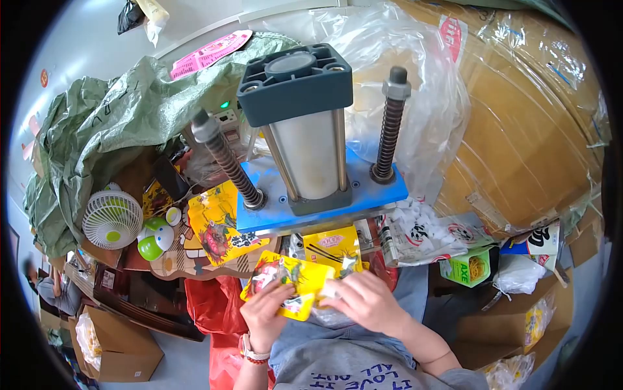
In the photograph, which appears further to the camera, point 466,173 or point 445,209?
point 445,209

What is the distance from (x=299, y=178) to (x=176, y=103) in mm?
294

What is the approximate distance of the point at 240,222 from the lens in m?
0.259

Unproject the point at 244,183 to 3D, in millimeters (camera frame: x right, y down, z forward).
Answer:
(-81, -13, 231)

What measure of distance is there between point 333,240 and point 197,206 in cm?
37.0

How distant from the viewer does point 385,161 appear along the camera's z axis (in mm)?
234

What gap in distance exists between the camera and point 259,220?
0.843 ft

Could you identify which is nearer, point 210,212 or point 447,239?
point 447,239

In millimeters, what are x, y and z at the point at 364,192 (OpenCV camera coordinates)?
(70, -4, 256)

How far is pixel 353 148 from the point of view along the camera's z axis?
0.896 ft

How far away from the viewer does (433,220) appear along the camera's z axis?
41.9cm

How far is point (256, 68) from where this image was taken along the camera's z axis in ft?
0.442

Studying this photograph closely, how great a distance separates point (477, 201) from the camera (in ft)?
0.805

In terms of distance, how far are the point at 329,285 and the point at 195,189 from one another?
580mm

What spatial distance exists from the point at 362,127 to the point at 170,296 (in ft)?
5.953

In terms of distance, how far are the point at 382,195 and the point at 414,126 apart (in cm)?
10.5

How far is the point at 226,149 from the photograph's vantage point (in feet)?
0.606

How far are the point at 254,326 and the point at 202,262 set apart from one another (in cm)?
31.8

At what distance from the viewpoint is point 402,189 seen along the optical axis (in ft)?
0.824

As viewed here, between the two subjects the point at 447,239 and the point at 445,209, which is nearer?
the point at 445,209

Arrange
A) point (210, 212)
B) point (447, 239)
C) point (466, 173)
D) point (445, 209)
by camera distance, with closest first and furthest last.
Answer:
point (466, 173) < point (445, 209) < point (447, 239) < point (210, 212)

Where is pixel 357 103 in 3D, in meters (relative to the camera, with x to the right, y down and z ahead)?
(0.054, -0.109, 0.216)

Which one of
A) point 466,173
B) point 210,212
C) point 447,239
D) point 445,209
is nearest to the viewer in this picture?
point 466,173
